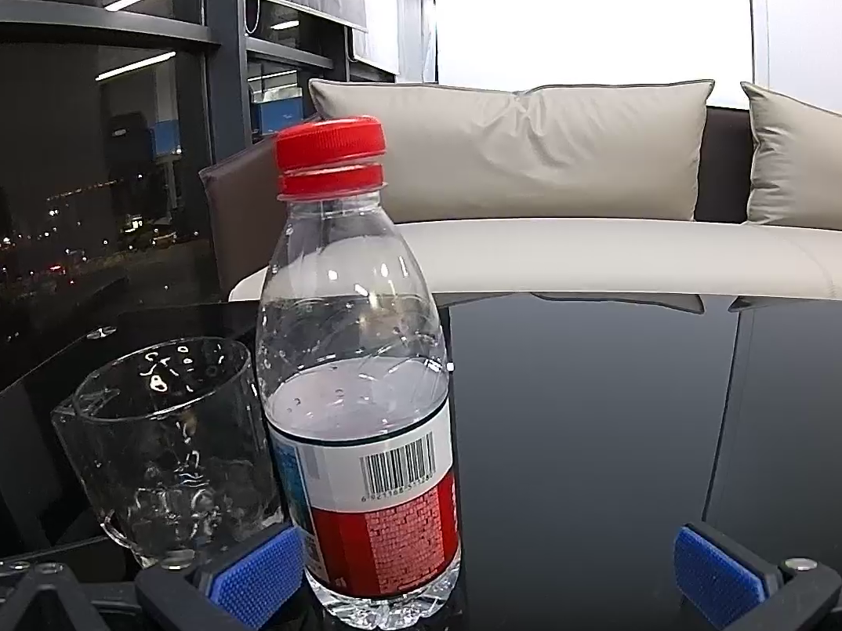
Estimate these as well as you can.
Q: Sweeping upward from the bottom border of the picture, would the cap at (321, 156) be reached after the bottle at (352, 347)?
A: Yes.
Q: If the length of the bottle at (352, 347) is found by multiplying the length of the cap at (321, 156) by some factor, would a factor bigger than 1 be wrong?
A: No.
